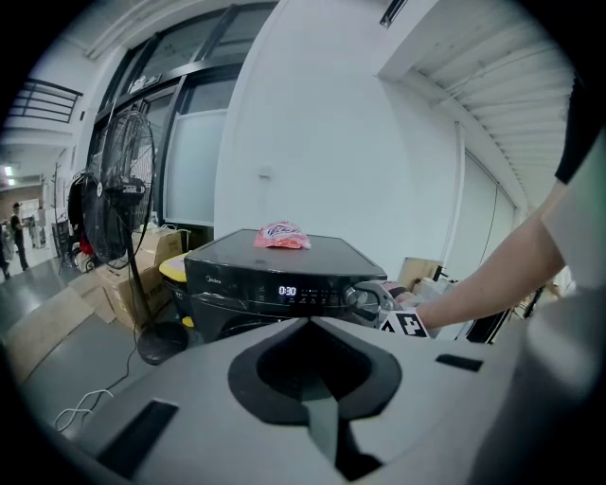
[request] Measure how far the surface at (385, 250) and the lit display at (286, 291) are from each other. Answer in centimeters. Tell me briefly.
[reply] About 110.4 cm, straight-line.
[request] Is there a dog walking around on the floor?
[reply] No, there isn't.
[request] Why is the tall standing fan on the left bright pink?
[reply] The standing fan isn't pink; it's black.
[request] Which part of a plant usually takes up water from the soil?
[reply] The roots
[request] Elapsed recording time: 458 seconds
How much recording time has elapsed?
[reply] The elapsed recording time is 458 seconds.
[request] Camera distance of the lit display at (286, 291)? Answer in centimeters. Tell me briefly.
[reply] Roughly 34.3 cm from the viewpoint.
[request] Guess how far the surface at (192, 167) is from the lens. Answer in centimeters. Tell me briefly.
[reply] Depth: 115.9 cm.
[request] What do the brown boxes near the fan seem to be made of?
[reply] They seem to be made of cardboard.
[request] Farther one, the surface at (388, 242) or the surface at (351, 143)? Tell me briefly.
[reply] The surface at (388, 242), I'd say.
